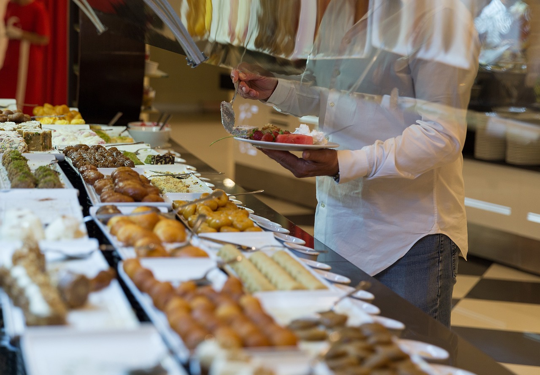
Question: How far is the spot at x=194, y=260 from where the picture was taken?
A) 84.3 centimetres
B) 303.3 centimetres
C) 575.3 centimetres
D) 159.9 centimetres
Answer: D)

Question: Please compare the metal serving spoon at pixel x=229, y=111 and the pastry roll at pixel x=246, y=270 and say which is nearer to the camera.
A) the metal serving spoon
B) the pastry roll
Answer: B)

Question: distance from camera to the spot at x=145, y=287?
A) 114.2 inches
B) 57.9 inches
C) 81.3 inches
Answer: B)

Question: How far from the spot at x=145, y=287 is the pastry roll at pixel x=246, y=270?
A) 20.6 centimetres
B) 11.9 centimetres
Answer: A)

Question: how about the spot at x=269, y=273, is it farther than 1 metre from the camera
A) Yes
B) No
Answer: A)

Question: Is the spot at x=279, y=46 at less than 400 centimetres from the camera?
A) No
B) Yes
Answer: B)

